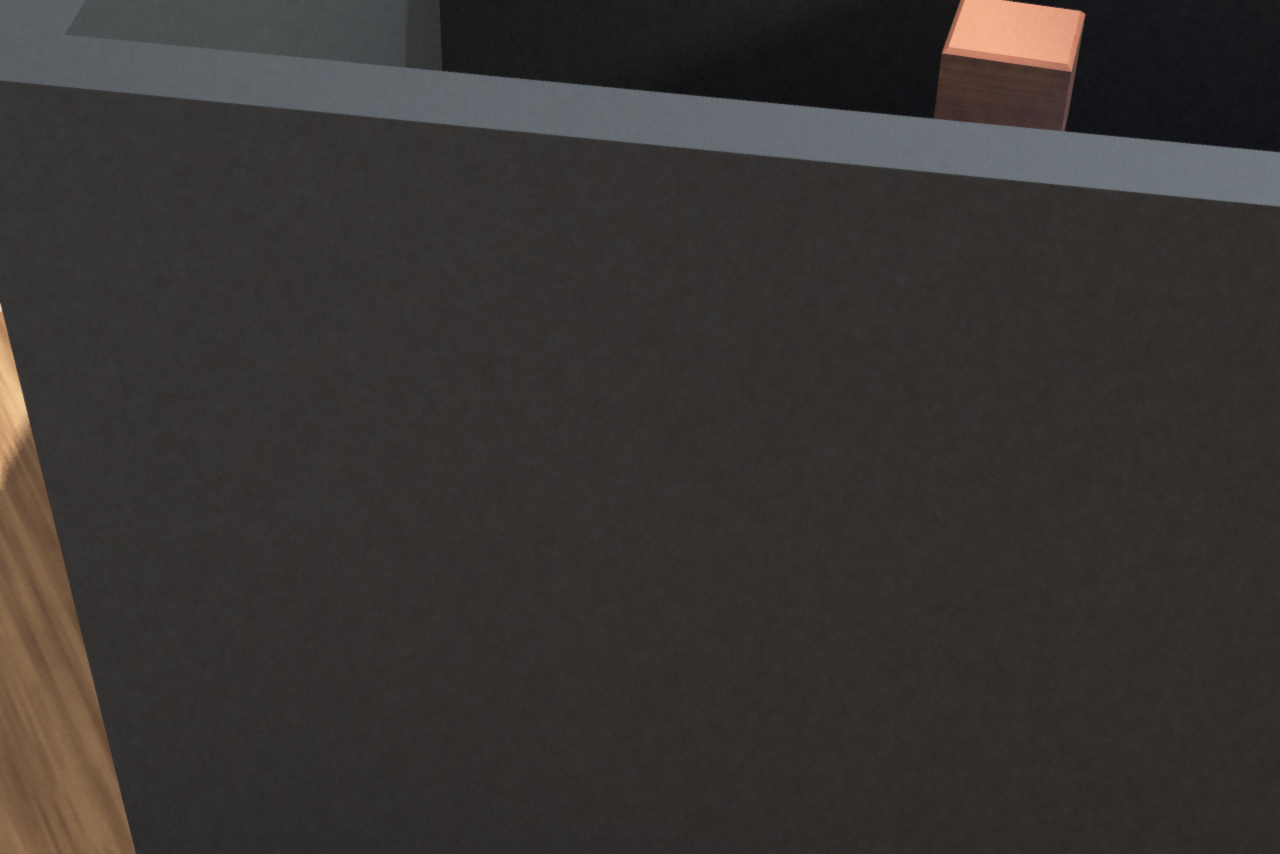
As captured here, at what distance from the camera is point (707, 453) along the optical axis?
1.060 feet

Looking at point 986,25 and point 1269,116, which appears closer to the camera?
point 986,25

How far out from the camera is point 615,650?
36.0 cm

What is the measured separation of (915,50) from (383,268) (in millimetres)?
329

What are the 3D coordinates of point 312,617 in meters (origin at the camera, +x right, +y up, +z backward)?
(-0.061, -0.036, -0.364)

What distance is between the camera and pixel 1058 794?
1.227ft

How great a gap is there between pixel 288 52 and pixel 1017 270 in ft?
0.67

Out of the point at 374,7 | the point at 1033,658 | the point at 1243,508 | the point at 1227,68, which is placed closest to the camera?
the point at 1243,508

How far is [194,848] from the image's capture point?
42.2 centimetres

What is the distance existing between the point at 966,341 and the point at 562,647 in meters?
0.10

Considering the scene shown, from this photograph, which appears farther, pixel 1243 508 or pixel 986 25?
pixel 986 25

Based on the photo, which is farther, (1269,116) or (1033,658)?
(1269,116)

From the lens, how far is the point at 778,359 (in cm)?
30.7

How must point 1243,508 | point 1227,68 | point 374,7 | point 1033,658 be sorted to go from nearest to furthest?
1. point 1243,508
2. point 1033,658
3. point 374,7
4. point 1227,68

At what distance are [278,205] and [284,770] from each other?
5.76 inches

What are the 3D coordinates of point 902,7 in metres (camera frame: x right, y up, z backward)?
(0.079, 0.126, -0.585)

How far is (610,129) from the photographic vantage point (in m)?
0.28

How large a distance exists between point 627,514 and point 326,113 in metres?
0.09

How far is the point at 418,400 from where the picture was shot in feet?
1.06

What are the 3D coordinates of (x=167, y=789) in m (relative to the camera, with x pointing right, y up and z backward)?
(-0.099, -0.076, -0.408)

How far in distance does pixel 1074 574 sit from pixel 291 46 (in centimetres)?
21.2

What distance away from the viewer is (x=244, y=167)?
0.29 m

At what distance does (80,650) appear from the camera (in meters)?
0.49
